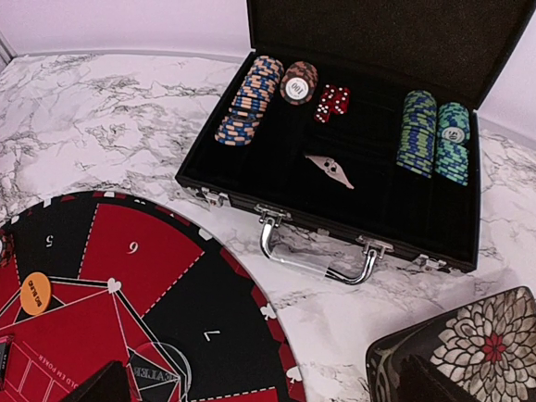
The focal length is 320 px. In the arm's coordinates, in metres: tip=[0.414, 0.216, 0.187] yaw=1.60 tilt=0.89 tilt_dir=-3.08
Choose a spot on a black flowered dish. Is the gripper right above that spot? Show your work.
Black flowered dish: pixel (484, 347)
Spot straight below the gripper: (273, 368)
Error right in the picture ≈ 0.200 m
Error up in the picture ≈ -0.005 m, ignoring height (the point only appears above the landing spot because of the viewpoint)
Picture right, in the arm's axes = (cos(yaw), sin(yaw)) = (cos(1.60), sin(1.60)) = (-0.029, 1.000)
Picture up, in the arm's axes = (-sin(yaw), cos(yaw)) = (-1.000, -0.029)
Move = error right · picture right + error up · picture up = 0.200 · (-0.029, 1.000) + (-0.005) · (-1.000, -0.029) = (-0.001, 0.200) m
Goal = tip + move = (0.414, 0.216) + (-0.001, 0.200) = (0.413, 0.416) m
Length of the move = √((-0.001)² + 0.200²) = 0.200 m
Lined up (within 0.02 m)? 0.200 ≥ 0.02, so no
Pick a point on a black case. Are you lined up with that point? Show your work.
Black case: pixel (381, 48)
Spot straight below the gripper: (273, 368)
Error right in the picture ≈ 0.135 m
Error up in the picture ≈ 0.315 m
Picture right, in the arm's axes = (cos(yaw), sin(yaw)) = (cos(1.60), sin(1.60)) = (-0.029, 1.000)
Picture up, in the arm's axes = (-sin(yaw), cos(yaw)) = (-1.000, -0.029)
Move = error right · picture right + error up · picture up = 0.135 · (-0.029, 1.000) + 0.315 · (-1.000, -0.029) = (-0.319, 0.126) m
Goal = tip + move = (0.414, 0.216) + (-0.319, 0.126) = (0.095, 0.342) m
Length of the move = √((-0.319)² + 0.126²) = 0.343 m
Lined up (within 0.02 m)? 0.343 ≥ 0.02, so no
